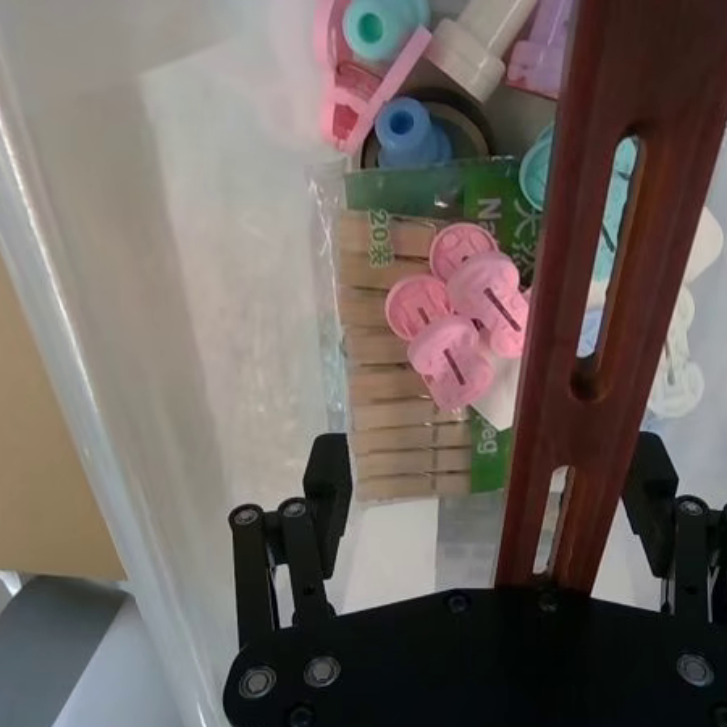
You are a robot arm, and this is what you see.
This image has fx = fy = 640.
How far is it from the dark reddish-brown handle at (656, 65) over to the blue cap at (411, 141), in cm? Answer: 15.1 centimeters
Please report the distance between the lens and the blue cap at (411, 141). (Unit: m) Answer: 0.215 meters
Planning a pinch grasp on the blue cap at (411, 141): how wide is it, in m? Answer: 0.023 meters
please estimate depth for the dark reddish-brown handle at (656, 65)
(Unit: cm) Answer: 7.6 centimeters
